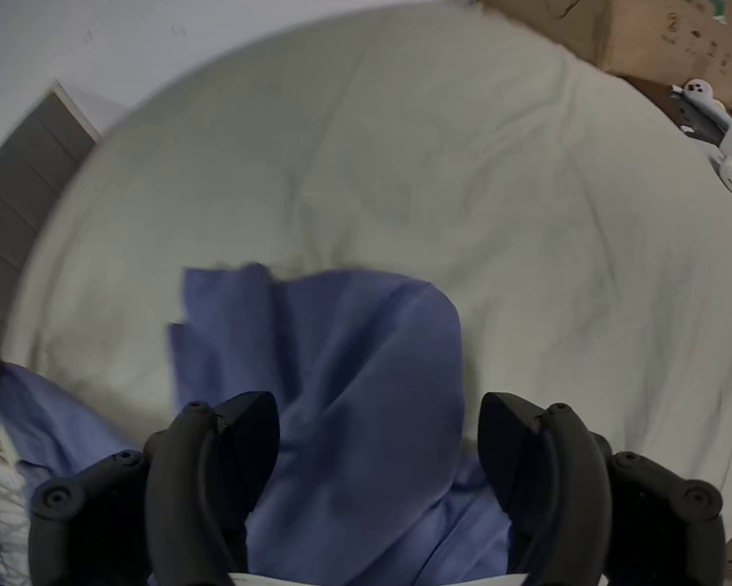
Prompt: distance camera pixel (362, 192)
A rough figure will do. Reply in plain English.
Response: It's roughly 196 mm from the lens.

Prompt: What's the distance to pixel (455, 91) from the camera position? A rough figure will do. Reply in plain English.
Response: Roughly 237 mm.

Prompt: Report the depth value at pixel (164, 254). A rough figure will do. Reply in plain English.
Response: Its depth is about 220 mm.

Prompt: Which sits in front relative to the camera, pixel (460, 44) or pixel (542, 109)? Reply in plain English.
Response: Pretty sure it's pixel (542, 109).

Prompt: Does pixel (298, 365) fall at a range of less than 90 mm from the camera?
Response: No.

